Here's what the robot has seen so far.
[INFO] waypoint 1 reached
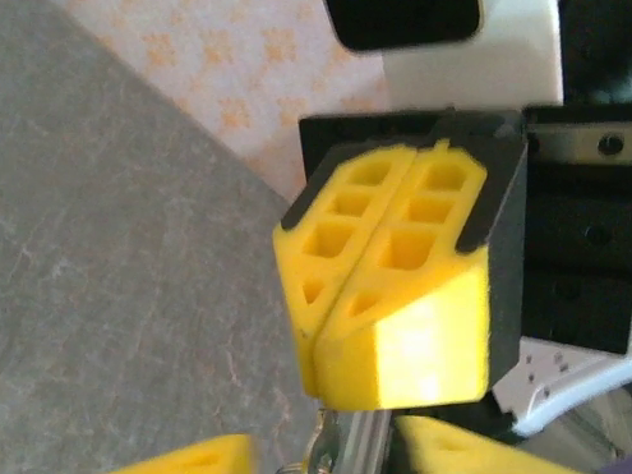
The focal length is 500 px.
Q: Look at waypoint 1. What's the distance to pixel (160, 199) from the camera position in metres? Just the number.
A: 0.589
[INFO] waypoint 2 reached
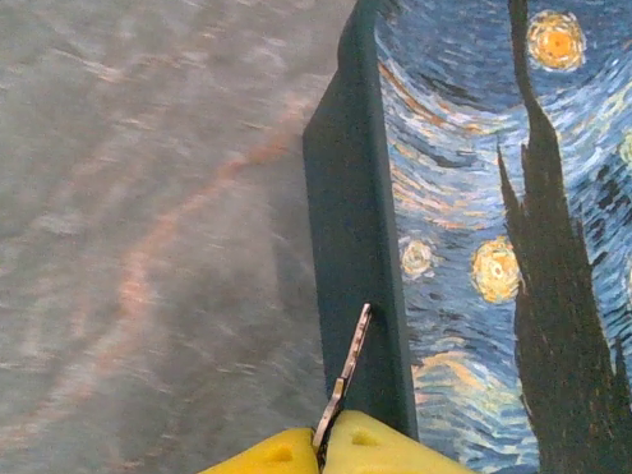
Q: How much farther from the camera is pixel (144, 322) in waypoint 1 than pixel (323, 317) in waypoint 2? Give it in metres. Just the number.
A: 0.314
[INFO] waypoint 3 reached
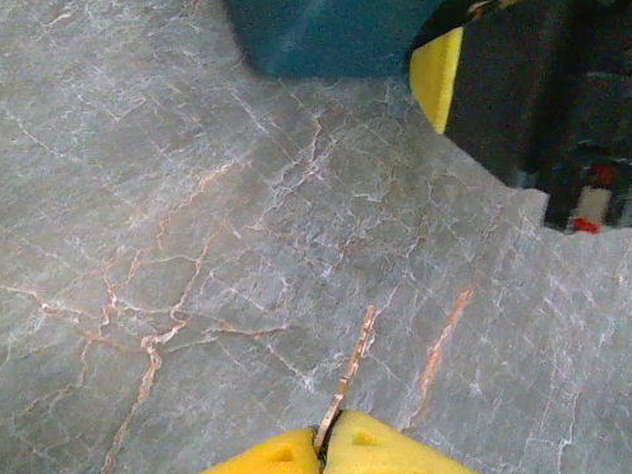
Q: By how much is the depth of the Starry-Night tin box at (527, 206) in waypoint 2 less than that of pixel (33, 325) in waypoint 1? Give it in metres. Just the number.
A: 0.305
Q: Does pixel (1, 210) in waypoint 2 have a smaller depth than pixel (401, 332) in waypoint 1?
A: no
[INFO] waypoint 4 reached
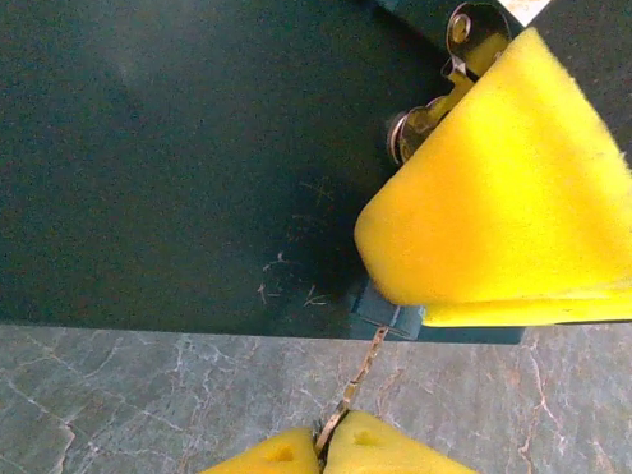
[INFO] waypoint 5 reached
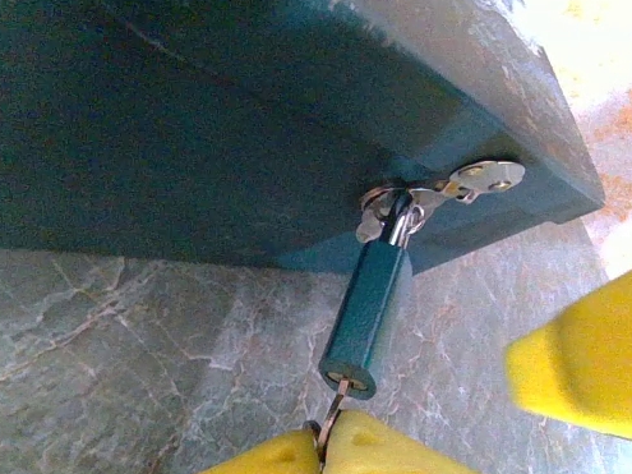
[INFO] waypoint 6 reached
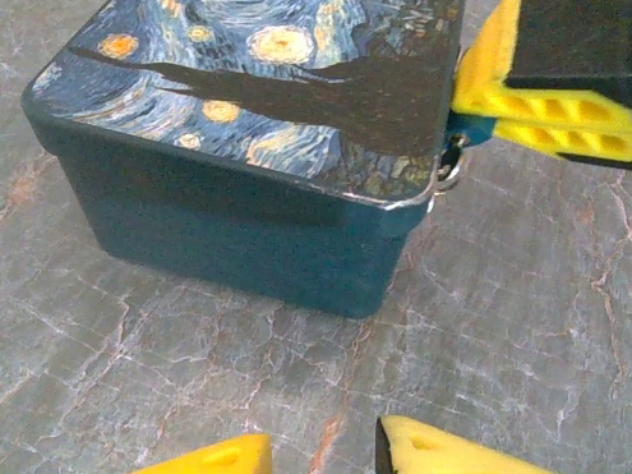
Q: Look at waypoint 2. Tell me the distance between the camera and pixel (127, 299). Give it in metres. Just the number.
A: 0.148
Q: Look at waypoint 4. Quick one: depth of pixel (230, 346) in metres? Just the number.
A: 0.195
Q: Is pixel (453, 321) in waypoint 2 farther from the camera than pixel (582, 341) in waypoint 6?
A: no
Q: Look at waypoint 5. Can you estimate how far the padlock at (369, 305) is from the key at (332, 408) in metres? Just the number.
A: 0.019
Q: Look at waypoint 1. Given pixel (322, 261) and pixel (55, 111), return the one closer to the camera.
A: pixel (322, 261)
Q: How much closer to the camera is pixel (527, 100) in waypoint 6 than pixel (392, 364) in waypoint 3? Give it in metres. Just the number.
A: 0.037
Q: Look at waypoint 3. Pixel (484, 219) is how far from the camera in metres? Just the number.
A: 0.234
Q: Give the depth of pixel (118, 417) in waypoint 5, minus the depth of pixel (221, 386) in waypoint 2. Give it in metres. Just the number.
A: -0.057
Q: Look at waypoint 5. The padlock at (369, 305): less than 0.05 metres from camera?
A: no
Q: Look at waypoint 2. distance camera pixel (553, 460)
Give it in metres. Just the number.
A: 0.088
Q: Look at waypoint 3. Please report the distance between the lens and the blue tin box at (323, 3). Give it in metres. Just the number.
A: 0.155
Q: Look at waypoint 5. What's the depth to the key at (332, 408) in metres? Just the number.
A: 0.087
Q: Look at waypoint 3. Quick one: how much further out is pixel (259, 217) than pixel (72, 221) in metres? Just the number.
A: 0.031
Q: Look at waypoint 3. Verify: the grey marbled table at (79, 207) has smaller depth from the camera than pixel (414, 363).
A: yes
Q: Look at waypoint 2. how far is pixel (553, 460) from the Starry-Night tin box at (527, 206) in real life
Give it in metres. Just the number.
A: 0.046
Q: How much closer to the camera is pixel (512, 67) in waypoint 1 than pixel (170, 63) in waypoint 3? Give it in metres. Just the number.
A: 0.034
